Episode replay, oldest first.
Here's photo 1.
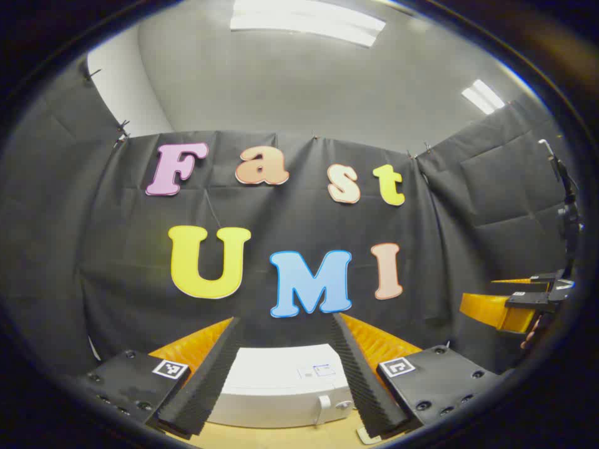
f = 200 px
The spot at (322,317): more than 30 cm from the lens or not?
Yep
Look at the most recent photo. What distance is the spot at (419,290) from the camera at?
83.7 cm
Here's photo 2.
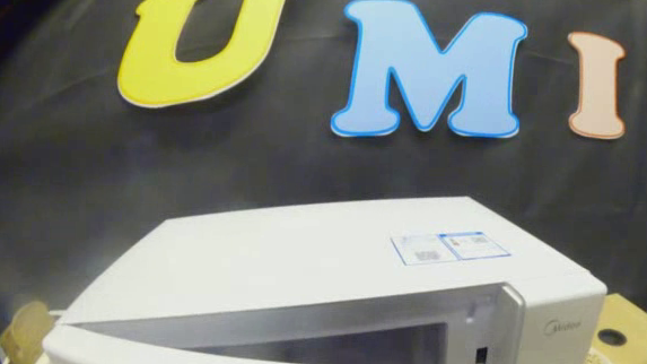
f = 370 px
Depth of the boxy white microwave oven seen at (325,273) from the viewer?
25.0 cm
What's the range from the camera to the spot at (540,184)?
61.4 cm
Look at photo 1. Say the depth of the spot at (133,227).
63.3 cm
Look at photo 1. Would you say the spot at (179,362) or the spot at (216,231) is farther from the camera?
The spot at (216,231)
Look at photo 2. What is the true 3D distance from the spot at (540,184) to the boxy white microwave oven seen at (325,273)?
55.8 cm
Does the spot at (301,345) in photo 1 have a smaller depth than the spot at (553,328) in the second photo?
Nope
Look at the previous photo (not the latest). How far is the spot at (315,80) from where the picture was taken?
142.2 cm
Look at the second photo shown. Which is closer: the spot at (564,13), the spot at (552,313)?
The spot at (552,313)
